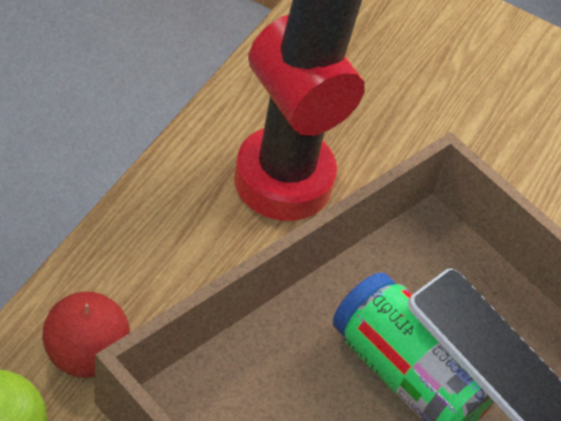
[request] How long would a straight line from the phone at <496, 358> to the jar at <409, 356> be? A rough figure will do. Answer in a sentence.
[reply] The distance is about 7 centimetres.
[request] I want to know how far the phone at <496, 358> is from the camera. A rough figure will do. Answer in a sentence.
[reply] The depth is 100 centimetres.
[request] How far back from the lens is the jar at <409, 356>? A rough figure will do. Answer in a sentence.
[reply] It's roughly 100 centimetres from the lens.
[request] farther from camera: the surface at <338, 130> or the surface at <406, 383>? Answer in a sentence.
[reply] It's the surface at <338, 130>.
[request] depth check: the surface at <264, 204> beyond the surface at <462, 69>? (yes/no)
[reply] No.
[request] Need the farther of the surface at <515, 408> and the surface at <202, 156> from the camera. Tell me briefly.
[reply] Probably the surface at <202, 156>.
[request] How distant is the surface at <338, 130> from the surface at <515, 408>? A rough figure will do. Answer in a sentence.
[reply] It's about 37 centimetres.
